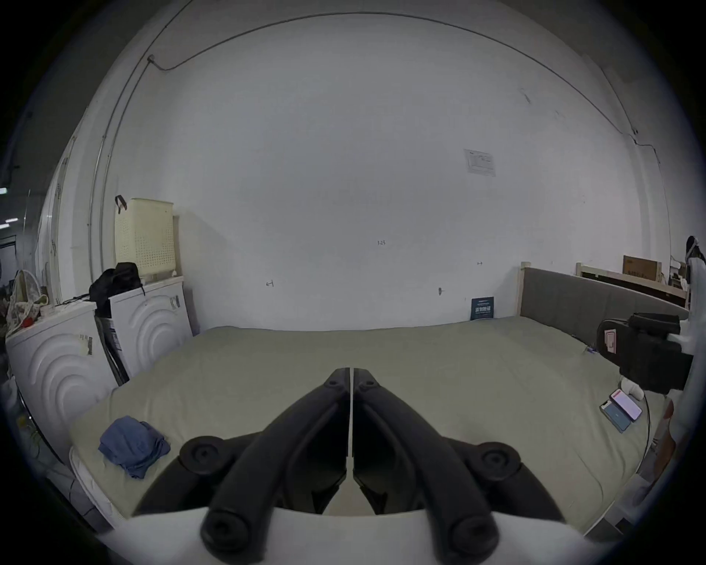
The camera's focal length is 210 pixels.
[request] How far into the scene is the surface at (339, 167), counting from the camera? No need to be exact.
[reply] Close to 102cm.
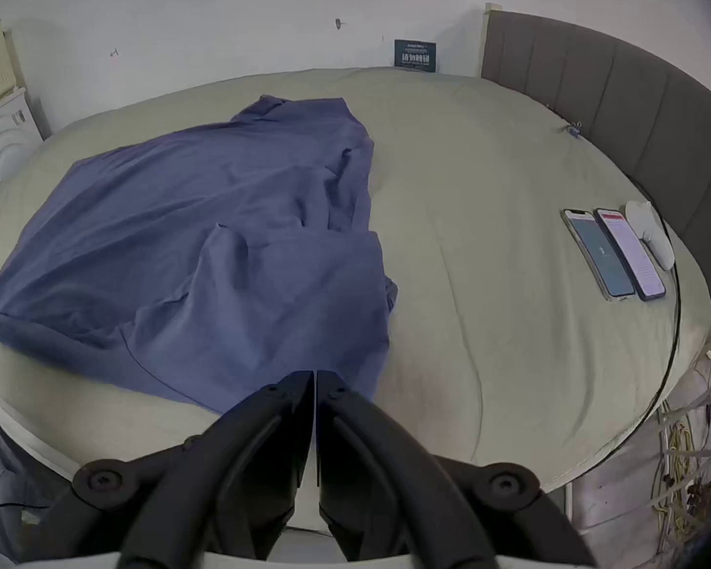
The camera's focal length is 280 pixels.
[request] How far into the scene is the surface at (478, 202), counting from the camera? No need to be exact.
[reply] Close to 31cm.
